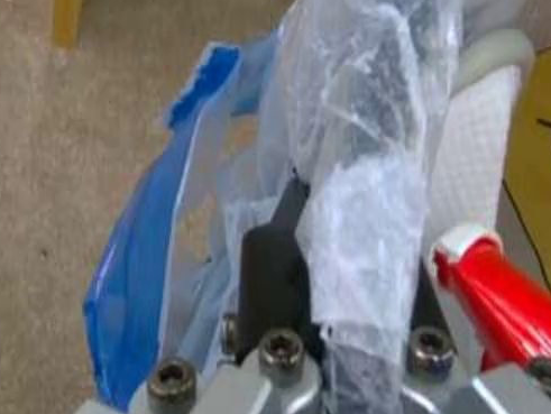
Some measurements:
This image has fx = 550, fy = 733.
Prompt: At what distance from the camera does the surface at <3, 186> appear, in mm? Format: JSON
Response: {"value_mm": 503}

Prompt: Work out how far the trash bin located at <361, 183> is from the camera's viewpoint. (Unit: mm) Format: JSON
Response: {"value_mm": 104}

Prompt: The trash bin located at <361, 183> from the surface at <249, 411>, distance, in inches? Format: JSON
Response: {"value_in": 1.6}

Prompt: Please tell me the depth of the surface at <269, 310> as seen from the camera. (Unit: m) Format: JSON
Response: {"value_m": 0.110}

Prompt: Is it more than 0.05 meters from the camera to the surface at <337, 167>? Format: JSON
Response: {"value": true}

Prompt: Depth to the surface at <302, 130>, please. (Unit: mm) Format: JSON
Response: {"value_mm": 131}

